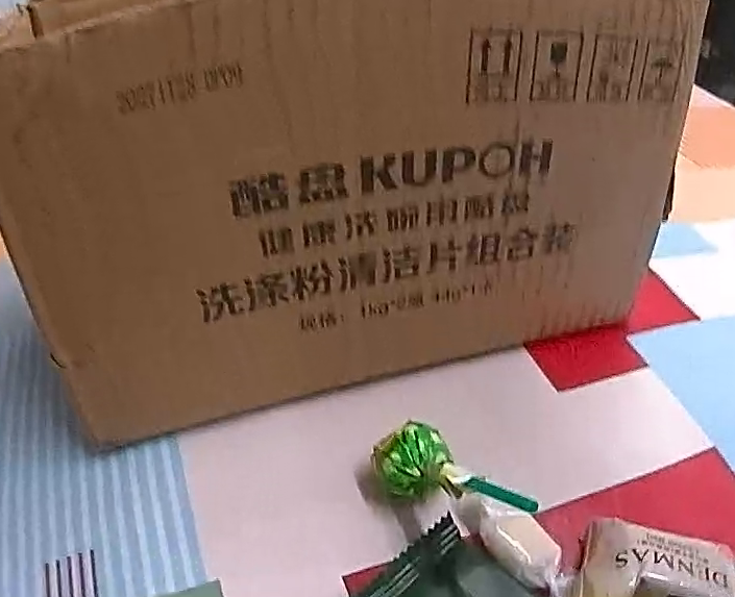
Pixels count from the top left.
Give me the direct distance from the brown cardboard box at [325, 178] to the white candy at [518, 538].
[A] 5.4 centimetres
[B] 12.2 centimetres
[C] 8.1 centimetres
[B] 12.2 centimetres
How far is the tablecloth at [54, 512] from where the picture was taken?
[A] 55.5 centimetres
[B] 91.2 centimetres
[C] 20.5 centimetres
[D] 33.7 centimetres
[C] 20.5 centimetres
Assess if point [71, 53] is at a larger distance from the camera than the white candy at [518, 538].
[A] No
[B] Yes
[A] No
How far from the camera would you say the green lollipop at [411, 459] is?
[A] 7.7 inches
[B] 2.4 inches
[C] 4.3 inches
[A] 7.7 inches
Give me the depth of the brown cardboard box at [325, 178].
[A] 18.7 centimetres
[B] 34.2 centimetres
[A] 18.7 centimetres
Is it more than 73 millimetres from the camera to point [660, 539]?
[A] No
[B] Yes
[B] Yes
